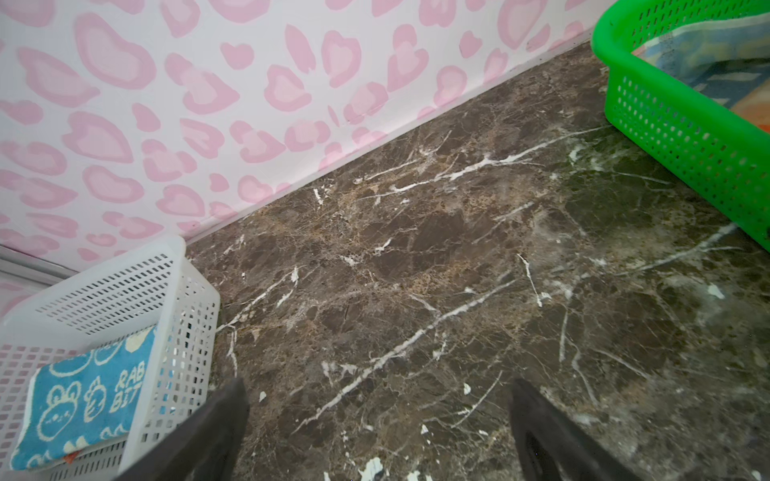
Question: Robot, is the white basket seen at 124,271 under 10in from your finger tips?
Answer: no

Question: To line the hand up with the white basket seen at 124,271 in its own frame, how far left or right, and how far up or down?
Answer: left: 13.3in, down: 4.4in

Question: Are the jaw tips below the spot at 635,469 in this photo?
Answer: no

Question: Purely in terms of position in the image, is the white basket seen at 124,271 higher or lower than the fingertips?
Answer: higher

